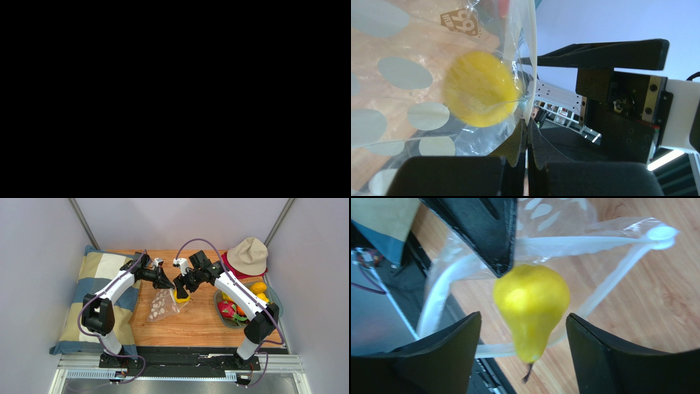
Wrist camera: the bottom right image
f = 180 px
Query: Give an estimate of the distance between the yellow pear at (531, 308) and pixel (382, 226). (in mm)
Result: About 371 millimeters
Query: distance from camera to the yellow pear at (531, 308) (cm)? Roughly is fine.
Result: About 15 centimeters
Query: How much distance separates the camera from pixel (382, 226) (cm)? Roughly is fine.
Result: About 34 centimeters
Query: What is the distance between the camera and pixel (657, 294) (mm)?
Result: About 300 millimeters
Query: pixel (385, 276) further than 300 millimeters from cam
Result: Yes
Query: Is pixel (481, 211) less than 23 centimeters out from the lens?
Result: Yes
